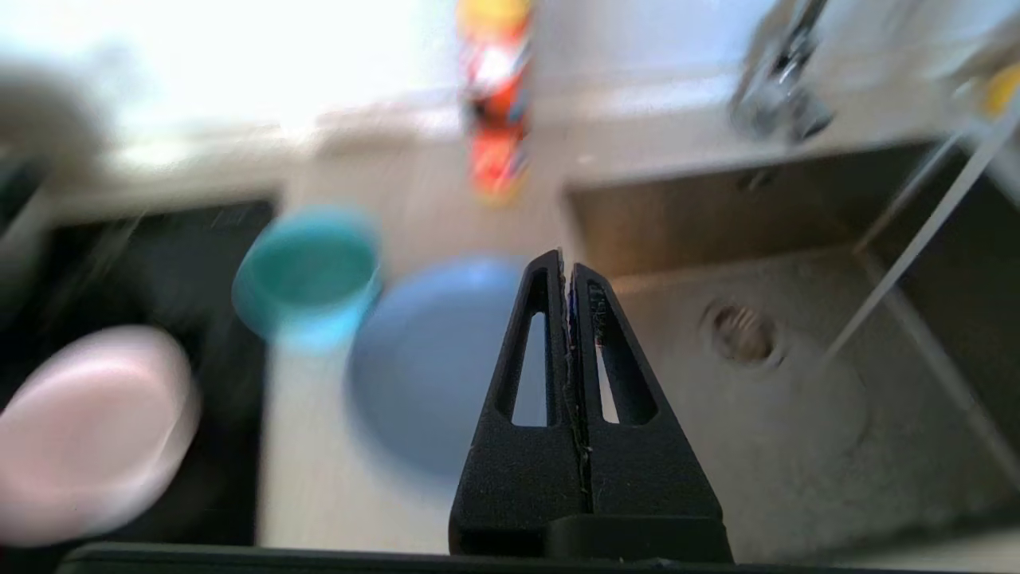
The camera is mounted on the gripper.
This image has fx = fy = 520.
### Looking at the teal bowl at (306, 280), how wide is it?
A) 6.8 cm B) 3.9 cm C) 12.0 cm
C) 12.0 cm

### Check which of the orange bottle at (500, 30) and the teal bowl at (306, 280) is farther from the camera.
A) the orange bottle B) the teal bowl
B) the teal bowl

